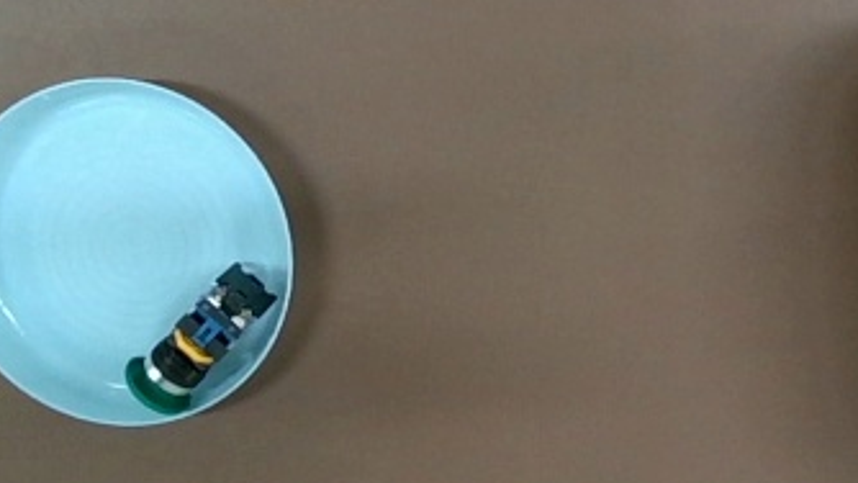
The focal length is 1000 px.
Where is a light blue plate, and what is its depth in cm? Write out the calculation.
Pixel: (101, 204)
Edges: (118, 80), (118, 425)
Apparent span = 425 - 80 = 345 px
True span ~ 18.5 cm
Depth = focal length * true span / apparent span = 1000 * 18.5 / 345 = 53.6 cm
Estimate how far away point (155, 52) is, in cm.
52.1
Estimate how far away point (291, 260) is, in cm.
51.2
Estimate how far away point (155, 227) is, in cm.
53.2
